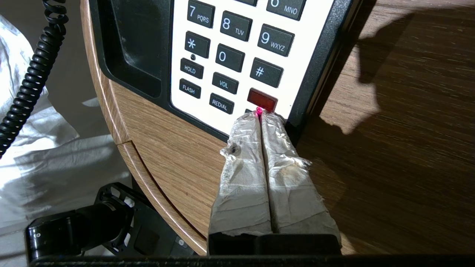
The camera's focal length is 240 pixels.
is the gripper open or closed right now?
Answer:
it's closed, with its two fingers pressed together.
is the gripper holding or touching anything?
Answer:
it isn't clearly holding anything, but its fingertips are at or just over the red button on the phone.
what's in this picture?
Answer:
a gripper with silvery taped fingers is reaching toward the buttons of a black and white desk phone on a wooden table, with a coiled black cord off to the left.
